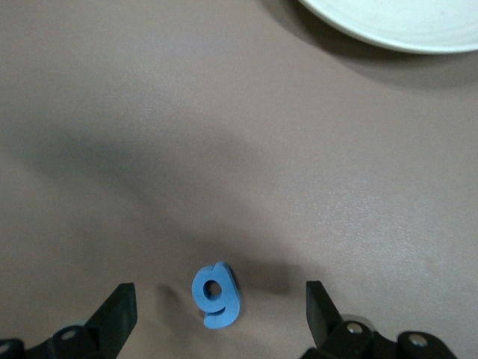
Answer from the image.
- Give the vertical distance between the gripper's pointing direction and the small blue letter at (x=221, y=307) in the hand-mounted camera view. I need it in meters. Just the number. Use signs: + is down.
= 0.010
